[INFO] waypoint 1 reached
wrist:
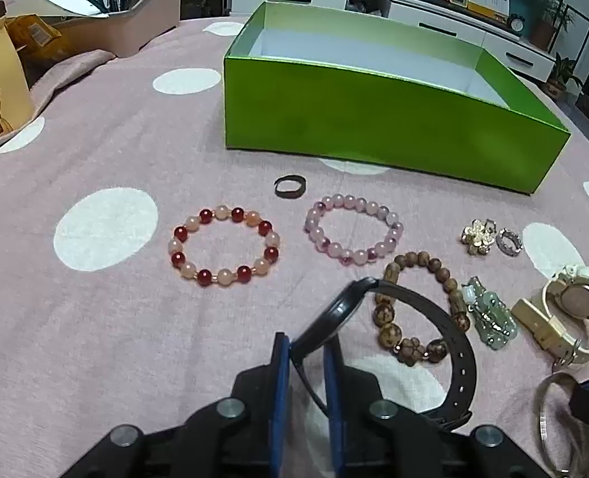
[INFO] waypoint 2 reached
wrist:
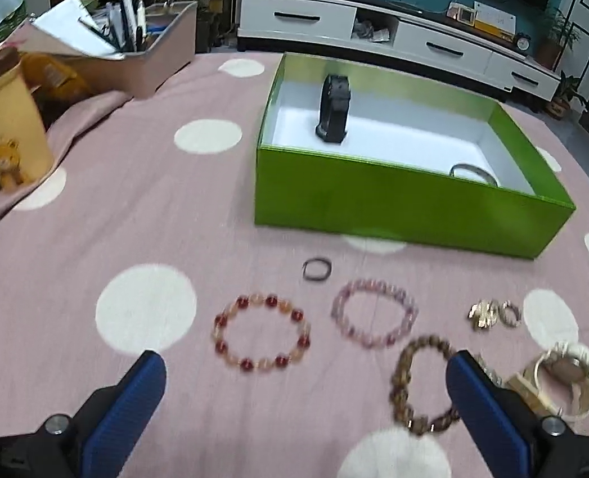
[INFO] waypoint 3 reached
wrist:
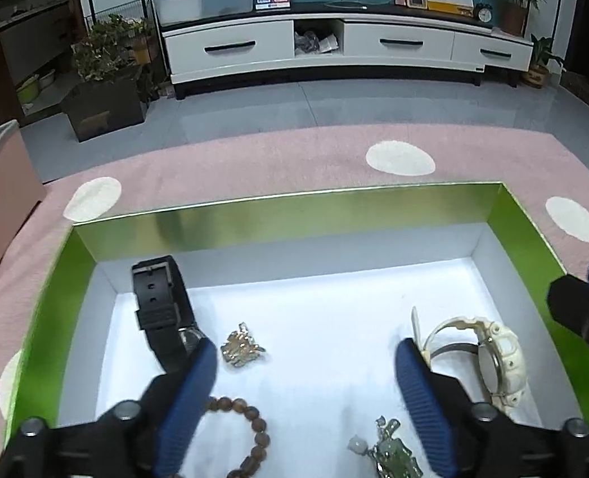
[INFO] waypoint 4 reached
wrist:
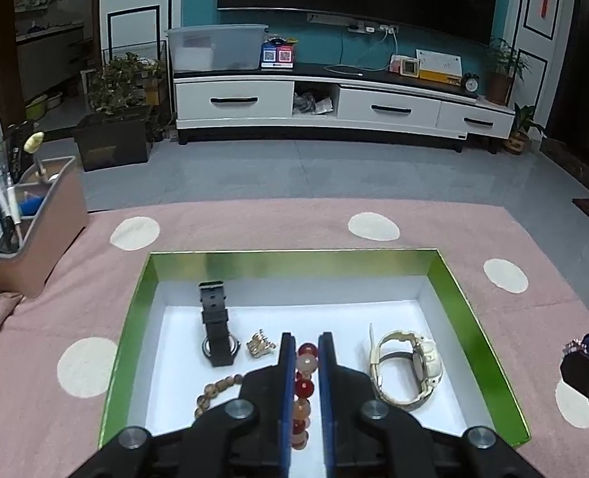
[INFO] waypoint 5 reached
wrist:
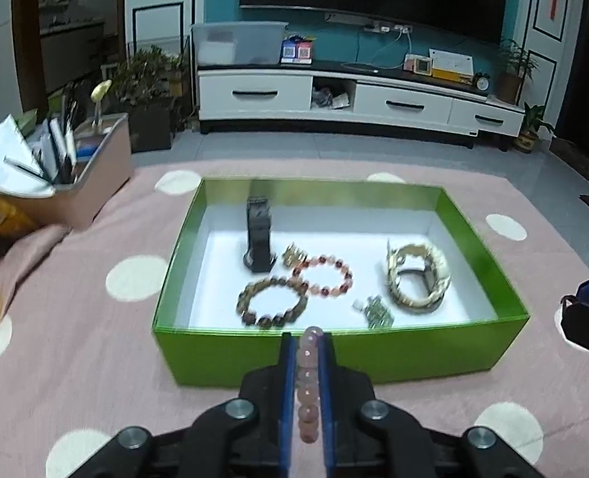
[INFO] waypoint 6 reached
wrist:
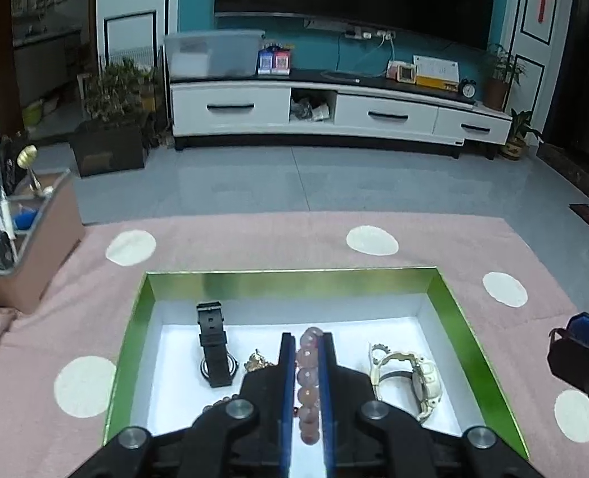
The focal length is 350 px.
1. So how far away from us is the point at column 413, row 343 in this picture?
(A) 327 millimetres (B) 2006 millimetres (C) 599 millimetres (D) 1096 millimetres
A
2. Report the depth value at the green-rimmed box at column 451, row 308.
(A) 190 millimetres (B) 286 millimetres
B
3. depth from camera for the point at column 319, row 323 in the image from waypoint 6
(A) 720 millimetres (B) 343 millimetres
B
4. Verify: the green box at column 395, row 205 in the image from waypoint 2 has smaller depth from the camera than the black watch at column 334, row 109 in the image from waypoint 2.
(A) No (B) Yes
B
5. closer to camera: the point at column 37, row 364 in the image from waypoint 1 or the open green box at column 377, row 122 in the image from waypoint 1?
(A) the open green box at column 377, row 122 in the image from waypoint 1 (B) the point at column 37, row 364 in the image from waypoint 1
B
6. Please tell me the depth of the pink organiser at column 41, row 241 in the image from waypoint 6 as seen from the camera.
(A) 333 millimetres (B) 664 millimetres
A
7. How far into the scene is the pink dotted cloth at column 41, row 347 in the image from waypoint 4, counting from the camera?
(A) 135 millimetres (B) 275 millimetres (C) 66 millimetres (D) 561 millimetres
B
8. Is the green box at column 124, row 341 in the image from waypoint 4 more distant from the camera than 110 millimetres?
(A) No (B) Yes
B
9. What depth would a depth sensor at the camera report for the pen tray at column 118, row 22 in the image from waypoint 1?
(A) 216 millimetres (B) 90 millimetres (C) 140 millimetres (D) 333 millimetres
D
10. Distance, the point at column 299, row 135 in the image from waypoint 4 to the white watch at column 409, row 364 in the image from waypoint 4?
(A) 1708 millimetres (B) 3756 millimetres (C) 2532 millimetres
A
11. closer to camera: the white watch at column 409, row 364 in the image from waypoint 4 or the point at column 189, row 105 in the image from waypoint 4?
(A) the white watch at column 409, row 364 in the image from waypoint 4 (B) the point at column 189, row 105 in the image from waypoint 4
A
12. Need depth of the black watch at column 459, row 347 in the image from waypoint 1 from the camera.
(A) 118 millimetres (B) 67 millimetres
A
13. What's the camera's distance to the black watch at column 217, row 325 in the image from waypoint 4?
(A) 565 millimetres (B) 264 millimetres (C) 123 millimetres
B
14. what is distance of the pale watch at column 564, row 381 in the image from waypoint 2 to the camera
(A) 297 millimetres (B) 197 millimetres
B
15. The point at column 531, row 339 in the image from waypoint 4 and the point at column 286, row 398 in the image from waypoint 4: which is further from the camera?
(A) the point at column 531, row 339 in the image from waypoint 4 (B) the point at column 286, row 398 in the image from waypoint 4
A
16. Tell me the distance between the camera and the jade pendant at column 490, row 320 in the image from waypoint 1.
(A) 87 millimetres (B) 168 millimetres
B
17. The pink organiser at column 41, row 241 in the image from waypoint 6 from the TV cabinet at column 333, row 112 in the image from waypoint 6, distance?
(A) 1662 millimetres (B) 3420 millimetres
A
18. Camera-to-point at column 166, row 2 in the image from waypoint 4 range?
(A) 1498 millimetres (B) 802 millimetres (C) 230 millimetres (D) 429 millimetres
A
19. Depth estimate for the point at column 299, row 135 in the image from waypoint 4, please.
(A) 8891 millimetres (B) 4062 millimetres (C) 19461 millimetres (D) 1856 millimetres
D
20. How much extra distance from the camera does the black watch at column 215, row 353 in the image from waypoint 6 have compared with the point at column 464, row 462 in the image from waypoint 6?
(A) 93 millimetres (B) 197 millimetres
B
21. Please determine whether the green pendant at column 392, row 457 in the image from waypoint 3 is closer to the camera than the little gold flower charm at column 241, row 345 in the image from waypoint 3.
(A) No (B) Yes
B
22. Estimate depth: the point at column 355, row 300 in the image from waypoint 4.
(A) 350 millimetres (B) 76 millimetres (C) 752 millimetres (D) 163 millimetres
A
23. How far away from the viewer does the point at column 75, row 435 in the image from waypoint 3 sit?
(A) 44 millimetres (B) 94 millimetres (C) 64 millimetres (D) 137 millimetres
C
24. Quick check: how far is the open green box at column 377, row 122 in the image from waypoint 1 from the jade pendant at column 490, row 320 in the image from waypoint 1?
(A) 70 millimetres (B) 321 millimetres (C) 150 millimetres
C
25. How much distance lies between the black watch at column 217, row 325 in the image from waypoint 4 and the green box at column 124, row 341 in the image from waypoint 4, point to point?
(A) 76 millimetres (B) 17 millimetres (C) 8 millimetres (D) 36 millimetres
A
